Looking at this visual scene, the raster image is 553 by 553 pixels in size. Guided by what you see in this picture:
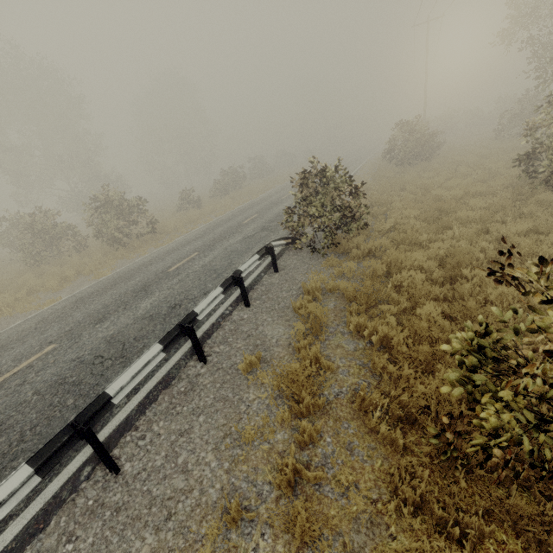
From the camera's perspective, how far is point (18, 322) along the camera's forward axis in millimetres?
8922

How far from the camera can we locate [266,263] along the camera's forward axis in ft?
29.4

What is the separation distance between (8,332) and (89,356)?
4684mm

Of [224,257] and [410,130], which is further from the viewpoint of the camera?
[410,130]

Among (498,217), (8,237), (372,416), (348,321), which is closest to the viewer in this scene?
(372,416)

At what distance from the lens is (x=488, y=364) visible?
2457mm

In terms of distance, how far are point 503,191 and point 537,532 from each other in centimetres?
1226

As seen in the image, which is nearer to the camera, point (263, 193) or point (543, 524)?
point (543, 524)

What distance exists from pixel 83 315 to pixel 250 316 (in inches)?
203

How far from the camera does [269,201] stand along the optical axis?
64.1 ft

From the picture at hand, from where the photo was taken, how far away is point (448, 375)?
2592 mm

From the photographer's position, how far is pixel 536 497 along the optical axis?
8.61 feet

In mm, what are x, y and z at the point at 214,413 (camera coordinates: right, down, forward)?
(-935, 2072, 4184)

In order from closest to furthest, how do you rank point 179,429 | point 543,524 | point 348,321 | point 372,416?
point 543,524, point 372,416, point 179,429, point 348,321

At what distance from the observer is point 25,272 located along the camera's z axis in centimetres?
1557

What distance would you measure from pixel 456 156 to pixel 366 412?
21.0 meters

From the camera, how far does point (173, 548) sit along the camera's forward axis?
278 centimetres

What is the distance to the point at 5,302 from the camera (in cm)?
1086

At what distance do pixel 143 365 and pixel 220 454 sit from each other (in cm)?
179

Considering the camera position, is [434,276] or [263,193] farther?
[263,193]

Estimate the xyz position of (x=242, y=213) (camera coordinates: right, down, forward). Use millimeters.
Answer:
(-2162, -3968, 17516)

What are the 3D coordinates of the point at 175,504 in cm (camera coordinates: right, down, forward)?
(-115, 259, 315)
